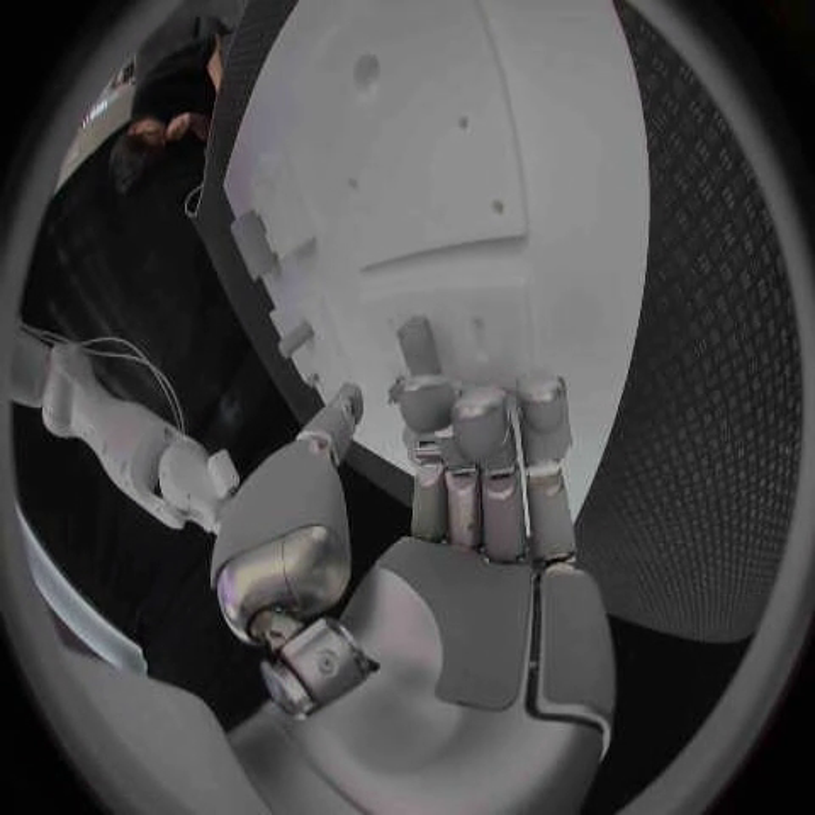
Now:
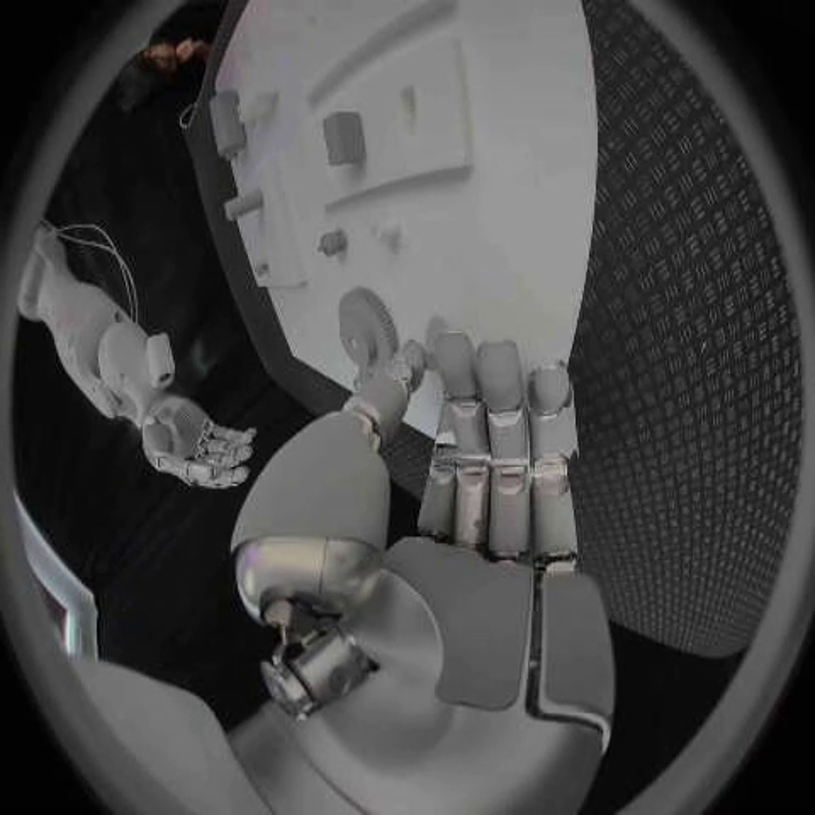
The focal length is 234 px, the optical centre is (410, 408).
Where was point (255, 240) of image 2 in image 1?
[301, 352]
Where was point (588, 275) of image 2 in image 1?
[607, 447]
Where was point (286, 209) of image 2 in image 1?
[338, 343]
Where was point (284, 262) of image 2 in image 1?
[338, 380]
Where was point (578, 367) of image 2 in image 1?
[597, 489]
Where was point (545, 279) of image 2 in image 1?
[577, 447]
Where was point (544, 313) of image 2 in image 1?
[575, 464]
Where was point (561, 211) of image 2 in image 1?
[593, 414]
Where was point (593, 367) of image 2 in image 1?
[607, 490]
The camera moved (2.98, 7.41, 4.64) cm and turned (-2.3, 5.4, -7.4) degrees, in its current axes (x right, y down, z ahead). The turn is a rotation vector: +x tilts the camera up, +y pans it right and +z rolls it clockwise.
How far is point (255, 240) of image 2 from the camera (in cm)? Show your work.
Same point in image 1: (301, 352)
Lens distortion: too large to triangulate
Depth by eye ≈ 21.6 cm
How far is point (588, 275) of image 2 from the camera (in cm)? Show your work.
Same point in image 1: (607, 447)
Lens distortion: too large to triangulate
Depth by eye ≈ 7.6 cm
